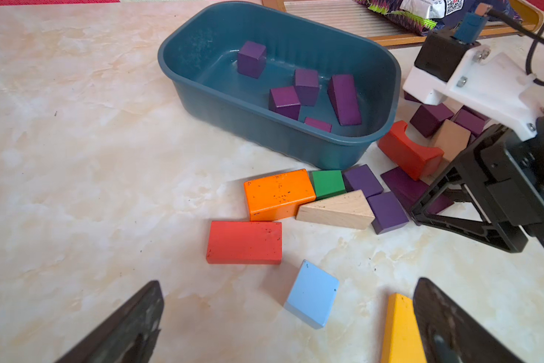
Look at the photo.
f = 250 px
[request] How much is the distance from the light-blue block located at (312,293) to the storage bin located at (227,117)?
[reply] 16.7 centimeters
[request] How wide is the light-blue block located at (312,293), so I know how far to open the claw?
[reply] 2.9 centimeters
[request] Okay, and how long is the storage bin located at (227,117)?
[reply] 24.0 centimeters
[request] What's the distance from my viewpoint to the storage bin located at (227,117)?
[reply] 25.1 centimeters
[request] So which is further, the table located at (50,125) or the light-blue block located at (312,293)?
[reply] the table
